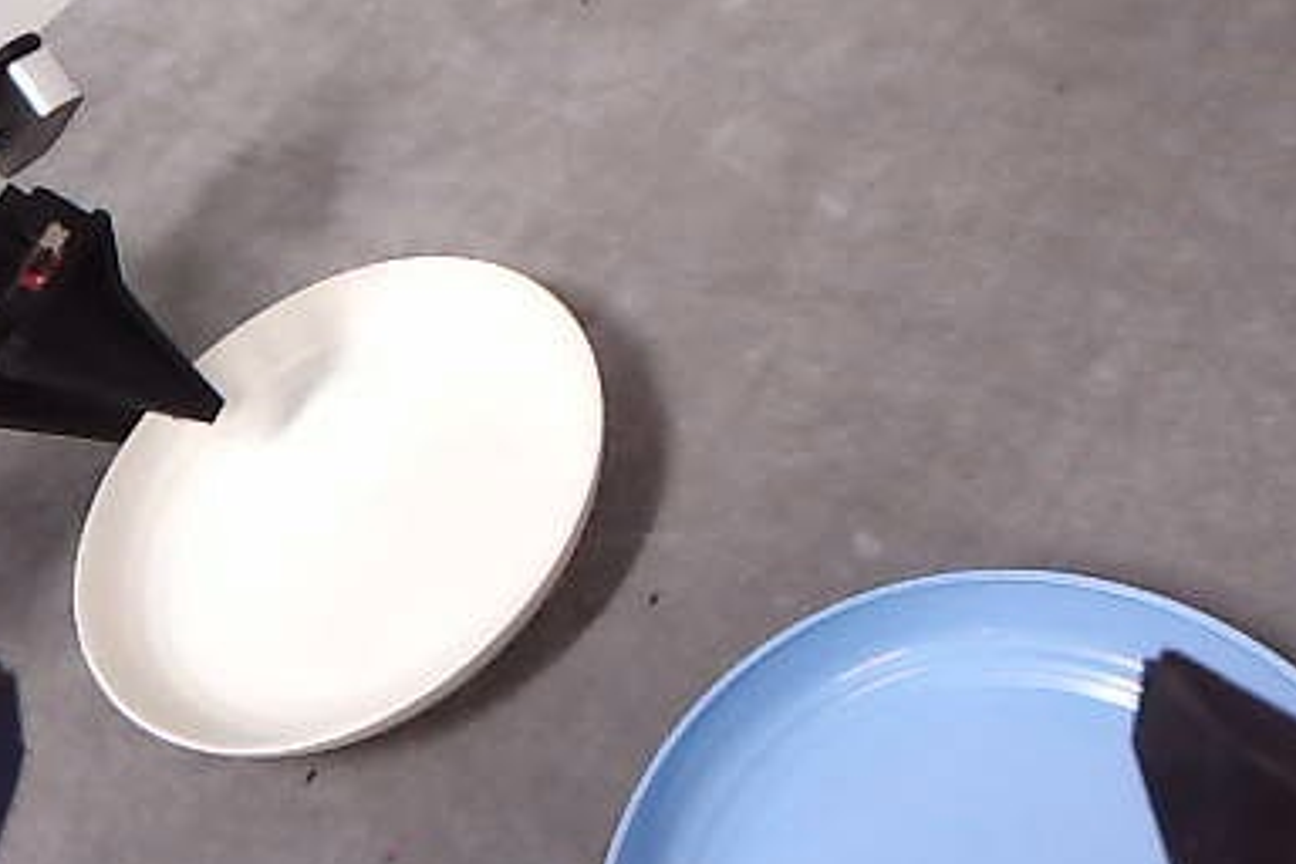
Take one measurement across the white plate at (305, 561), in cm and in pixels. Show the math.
True span: about 19.7 cm
Edges: (135, 718), (555, 298)
Span in the image = sqrt((555 - 135)^2 + (718 - 298)^2) = 594 px
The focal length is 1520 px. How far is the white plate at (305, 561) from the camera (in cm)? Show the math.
Depth = focal length * true span / span in the image = 1520 * 19.7 / 594 = 50.4 cm
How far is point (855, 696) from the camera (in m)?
0.41
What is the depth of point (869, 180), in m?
0.55
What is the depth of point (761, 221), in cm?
56.1
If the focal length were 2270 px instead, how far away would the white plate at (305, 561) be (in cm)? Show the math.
Depth = focal length * true span / span in the image = 2270 * 19.7 / 594 = 75.3 cm
